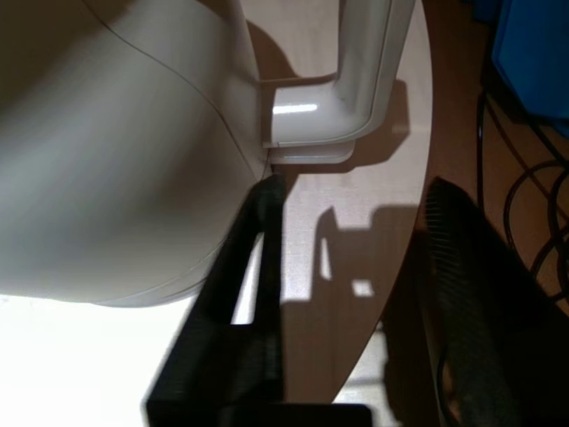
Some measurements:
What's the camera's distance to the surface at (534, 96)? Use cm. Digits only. 46.3
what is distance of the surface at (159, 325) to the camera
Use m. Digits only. 0.221
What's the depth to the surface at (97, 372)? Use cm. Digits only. 22.0
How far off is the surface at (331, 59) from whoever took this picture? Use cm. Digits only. 23.3
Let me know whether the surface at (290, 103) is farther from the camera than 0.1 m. yes
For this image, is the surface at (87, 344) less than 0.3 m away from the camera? yes
